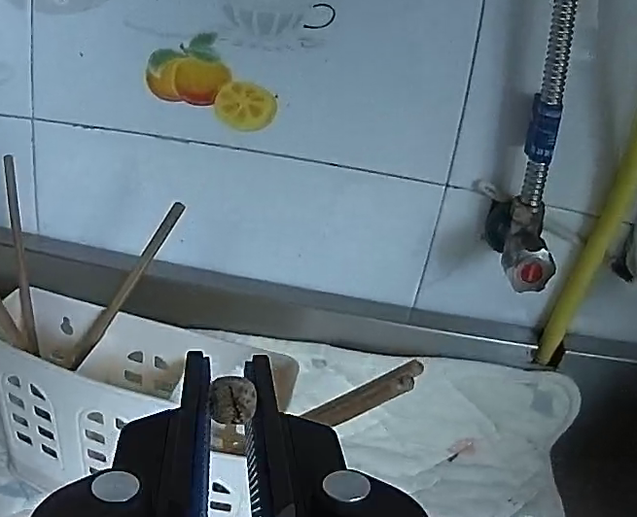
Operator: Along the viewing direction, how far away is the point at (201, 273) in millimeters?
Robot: 488 mm
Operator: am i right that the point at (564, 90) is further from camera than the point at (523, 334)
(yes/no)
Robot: no
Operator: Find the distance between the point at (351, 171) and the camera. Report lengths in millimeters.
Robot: 441 mm
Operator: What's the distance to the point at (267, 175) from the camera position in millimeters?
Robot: 448 mm
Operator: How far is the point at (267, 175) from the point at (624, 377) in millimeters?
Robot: 356 mm
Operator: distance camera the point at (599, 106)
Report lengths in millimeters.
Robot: 398 mm
